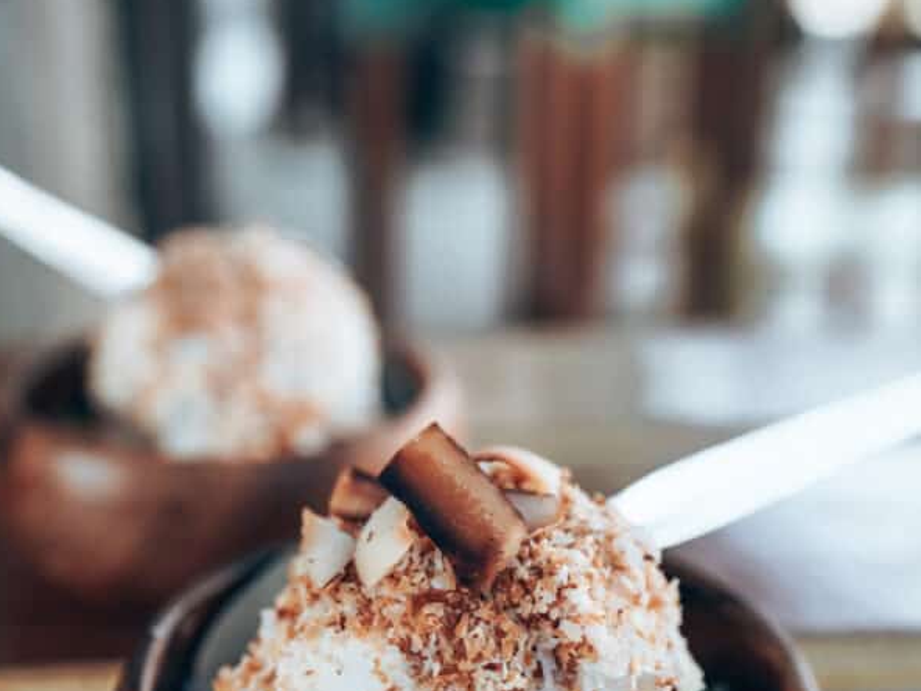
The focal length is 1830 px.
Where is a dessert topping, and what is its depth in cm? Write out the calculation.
Pixel: (456, 505)
Endpoints: (406, 444), (506, 565)
Apparent size = sqrt((506 - 406)^2 + (565 - 444)^2) = 157 px
True size ≈ 2.7 cm
Distance = focal length * true size / apparent size = 1830 * 2.7 / 157 = 31.5 cm
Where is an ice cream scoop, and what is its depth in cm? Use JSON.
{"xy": [462, 680], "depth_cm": 31.2}
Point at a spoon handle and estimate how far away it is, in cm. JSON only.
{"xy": [39, 220], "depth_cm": 55.5}
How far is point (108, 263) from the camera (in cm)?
54.0
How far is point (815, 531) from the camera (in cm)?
54.8
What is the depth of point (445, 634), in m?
0.316
